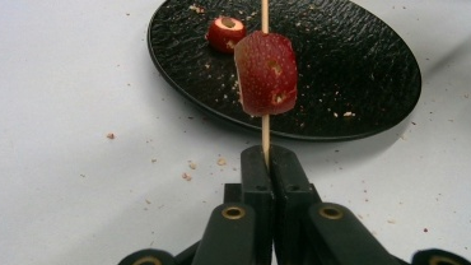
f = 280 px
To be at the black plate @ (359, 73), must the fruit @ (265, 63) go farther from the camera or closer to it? farther
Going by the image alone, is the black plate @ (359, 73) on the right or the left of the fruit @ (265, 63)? right
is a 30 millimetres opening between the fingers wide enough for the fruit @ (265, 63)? yes
